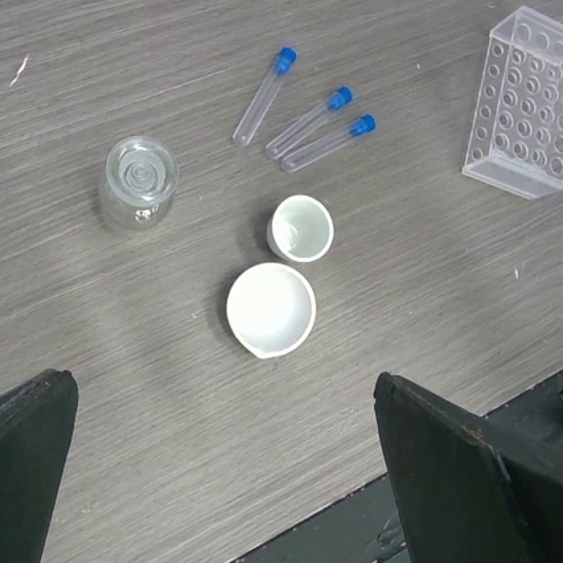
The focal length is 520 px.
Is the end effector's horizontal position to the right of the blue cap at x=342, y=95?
no
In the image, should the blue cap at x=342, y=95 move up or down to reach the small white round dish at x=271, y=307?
down
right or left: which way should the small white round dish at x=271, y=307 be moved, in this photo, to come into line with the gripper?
left
